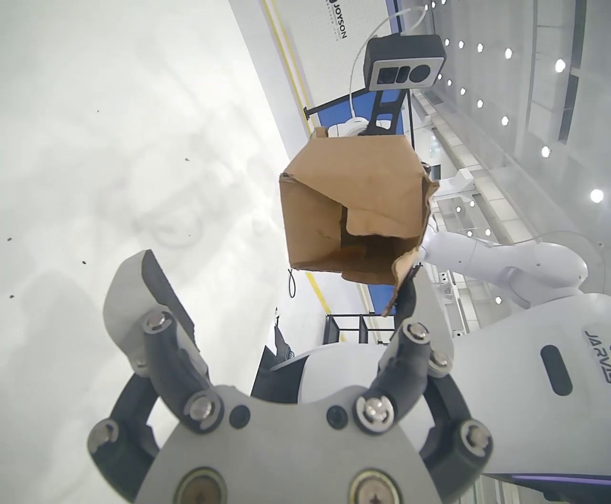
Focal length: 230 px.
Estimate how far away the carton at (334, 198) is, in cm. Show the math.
Real span ≈ 8.6 cm
Opposite edges: (279, 185), (427, 221)
Span in pixels = sqrt((427 - 279)^2 + (221 - 185)^2) = 152 px
Distance from the camera = focal length * real span / span in pixels = 230 * 8.6 / 152 = 13.0 cm
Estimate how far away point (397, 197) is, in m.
0.123
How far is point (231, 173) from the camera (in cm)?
40.3
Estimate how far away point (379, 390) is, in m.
0.062
